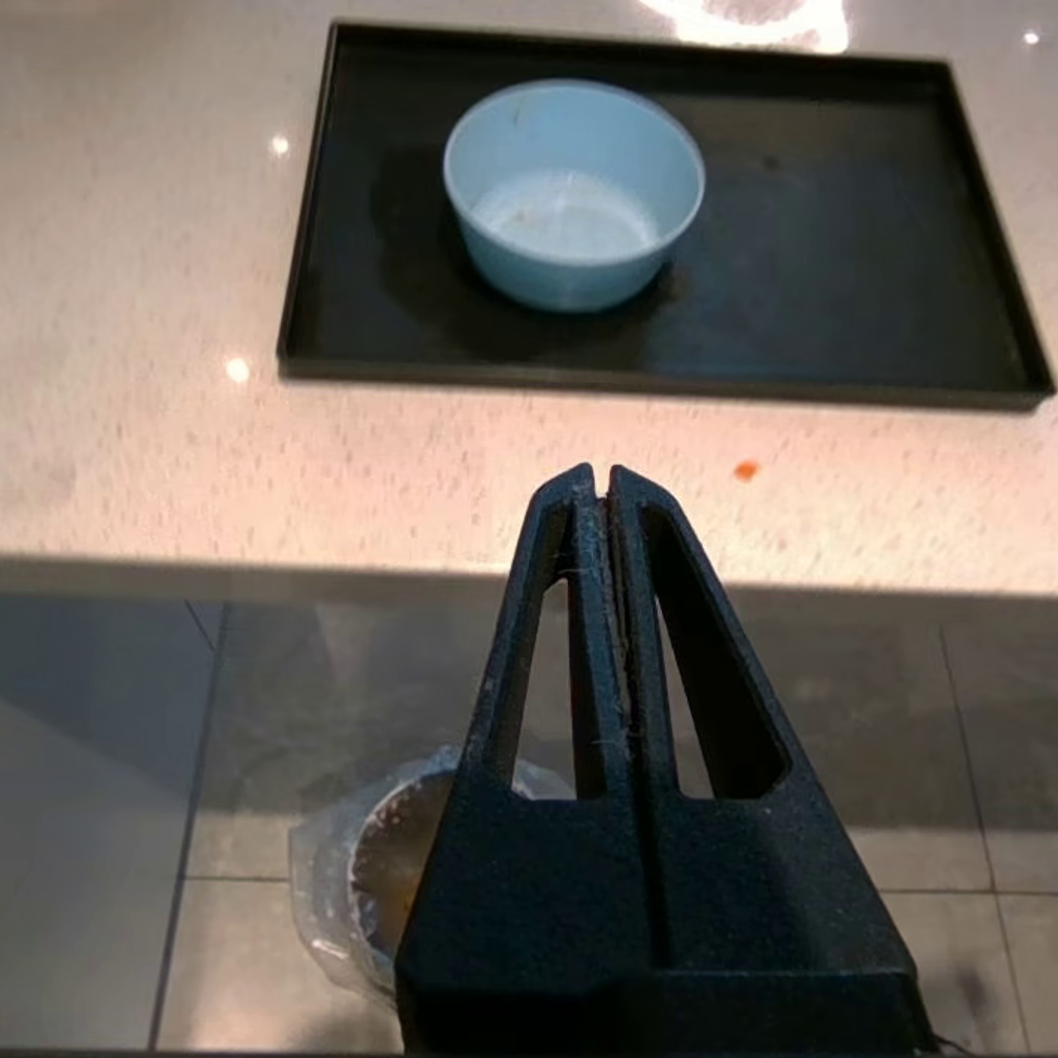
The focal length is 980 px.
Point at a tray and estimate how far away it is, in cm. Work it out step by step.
Position in the image: (833, 293)
Edge pixels: (304, 199), (1000, 230)
Size in the image = √((1000 - 304)² + (230 - 199)²) = 697 px
Actual size ≈ 36.3 cm
Depth = focal length × actual size / size in the image = 980 × 36.3 / 697 = 51.0 cm
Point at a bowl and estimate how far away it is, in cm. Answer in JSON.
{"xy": [573, 162], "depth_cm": 50.1}
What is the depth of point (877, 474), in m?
0.45
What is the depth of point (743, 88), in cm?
56.3
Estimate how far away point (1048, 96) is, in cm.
59.5
